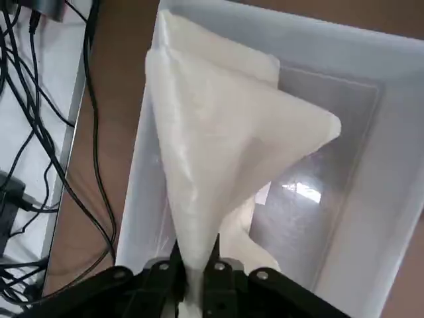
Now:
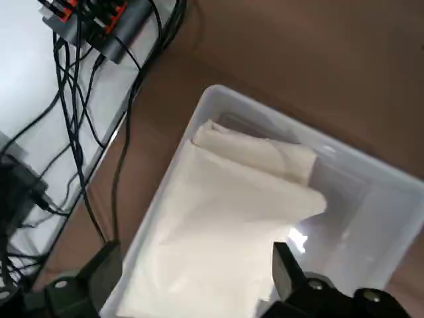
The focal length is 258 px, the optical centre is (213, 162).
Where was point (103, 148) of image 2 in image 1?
[72, 127]
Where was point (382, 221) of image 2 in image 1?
[411, 122]
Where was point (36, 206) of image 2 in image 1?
[19, 209]
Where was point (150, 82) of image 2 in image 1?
[103, 34]
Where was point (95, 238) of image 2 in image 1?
[92, 227]
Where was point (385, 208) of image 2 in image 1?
[411, 107]
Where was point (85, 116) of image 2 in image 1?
[41, 95]
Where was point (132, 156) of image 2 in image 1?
[106, 127]
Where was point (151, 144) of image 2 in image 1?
[123, 107]
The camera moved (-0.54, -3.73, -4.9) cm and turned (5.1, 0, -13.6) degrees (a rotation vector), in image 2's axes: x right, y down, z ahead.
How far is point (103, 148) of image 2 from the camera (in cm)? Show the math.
In image 1: (72, 127)
Lens distortion: small
Corrected for the turn = (72, 127) rotated by (-5.1, 0, 13.6) degrees = (83, 118)
Disparity in y = 118 - 148 = -30 px
Pixels from centre = 118 - 162 = -44 px
Depth = (focal length * move down - pixels from centre * move ahead) / disparity = (258 * (-3.73) - (-44) * (-4.9)) / (-30) = (-962.34 - 215.6) / (-30) = -1177.94 / (-30) = 39.3 cm
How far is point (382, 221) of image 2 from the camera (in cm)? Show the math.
In image 1: (411, 122)
Lens distortion: small
Corrected for the turn = (411, 122) rotated by (-5.1, 0, 13.6) degrees = (412, 192)
Disparity in x = 412 - 382 = 30 px
Pixels from centre = 412 - 213 = 199 px
Depth = (focal length * move right - pixels from centre * move ahead) / disparity = (258 * (-0.54) - 199 * (-4.9)) / 30 = (-139.32 - (-975.1)) / 30 = 835.78 / 30 = 27.9 cm
